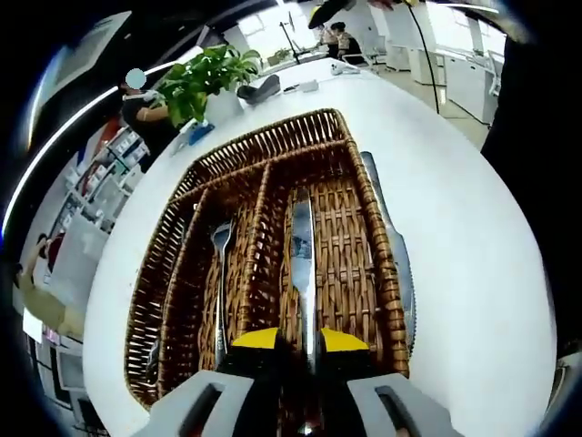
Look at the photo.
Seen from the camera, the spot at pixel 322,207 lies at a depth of 18 cm.
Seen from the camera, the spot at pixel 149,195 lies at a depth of 47 cm.
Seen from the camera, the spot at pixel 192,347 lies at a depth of 13 cm.
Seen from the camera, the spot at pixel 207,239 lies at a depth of 19 cm.
